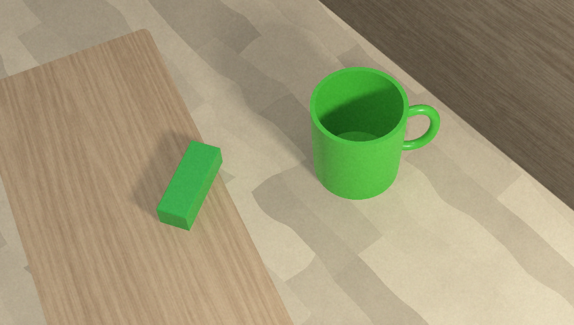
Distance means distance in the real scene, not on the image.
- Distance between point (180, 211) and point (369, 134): 21.7 centimetres
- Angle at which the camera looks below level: 57 degrees
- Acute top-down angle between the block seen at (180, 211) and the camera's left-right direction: 70 degrees
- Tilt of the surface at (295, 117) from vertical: 90 degrees
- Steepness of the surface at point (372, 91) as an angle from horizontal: 89 degrees
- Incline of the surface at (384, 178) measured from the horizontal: 88 degrees
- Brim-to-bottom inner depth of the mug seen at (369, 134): 9.7 centimetres
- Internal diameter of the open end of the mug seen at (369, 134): 8.3 centimetres
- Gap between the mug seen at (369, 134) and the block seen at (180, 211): 9.4 centimetres
